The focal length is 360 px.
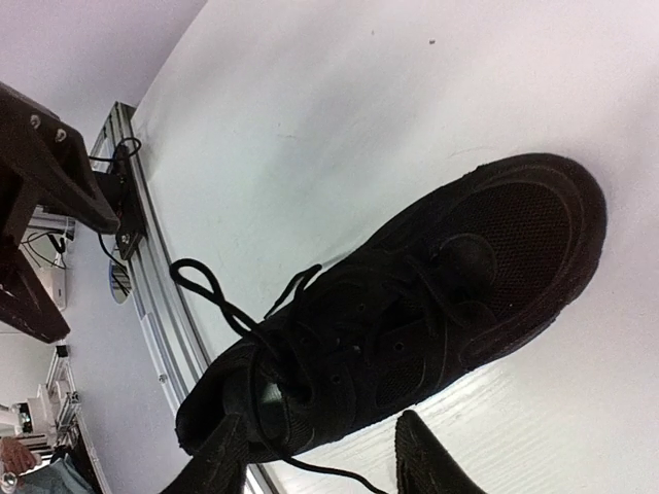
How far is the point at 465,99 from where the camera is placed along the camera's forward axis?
216mm

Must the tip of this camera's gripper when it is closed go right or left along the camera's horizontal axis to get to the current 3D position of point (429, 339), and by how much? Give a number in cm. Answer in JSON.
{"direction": "right", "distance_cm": 4.4}

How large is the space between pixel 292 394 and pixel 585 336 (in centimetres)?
16.6

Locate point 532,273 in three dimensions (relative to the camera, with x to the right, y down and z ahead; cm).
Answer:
(8.9, 1.1, 13.1)

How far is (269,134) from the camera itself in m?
0.323

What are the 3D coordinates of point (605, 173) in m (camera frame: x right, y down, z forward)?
(0.168, -0.044, 0.161)

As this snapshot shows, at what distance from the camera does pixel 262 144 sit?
327 millimetres

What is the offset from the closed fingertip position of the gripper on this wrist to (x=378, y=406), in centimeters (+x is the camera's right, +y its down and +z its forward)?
(2.4, 2.2, 5.8)

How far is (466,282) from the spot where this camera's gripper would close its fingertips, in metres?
0.086

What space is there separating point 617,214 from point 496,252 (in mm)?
101

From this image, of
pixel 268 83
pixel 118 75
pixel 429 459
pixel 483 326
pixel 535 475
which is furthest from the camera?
pixel 118 75

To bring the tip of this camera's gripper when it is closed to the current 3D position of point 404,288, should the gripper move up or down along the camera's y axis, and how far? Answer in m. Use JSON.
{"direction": "up", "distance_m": 0.033}

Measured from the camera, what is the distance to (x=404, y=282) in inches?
6.16

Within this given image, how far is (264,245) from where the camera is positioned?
31.2cm

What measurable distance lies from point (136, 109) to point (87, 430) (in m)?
0.662

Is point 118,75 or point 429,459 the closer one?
point 429,459

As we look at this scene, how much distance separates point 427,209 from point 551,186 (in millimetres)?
62

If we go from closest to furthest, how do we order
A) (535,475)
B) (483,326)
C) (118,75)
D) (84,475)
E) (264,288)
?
(483,326) < (535,475) < (264,288) < (118,75) < (84,475)

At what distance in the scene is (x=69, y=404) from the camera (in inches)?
23.53

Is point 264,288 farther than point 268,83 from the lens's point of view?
No

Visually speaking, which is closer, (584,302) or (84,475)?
(584,302)

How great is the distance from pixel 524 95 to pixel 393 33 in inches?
4.82

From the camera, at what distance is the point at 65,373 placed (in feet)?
2.158

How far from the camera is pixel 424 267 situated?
0.152 metres

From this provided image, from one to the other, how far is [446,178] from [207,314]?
0.873 feet

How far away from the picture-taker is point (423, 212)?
0.563 feet

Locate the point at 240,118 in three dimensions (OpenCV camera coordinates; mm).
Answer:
(-86, -136, 352)
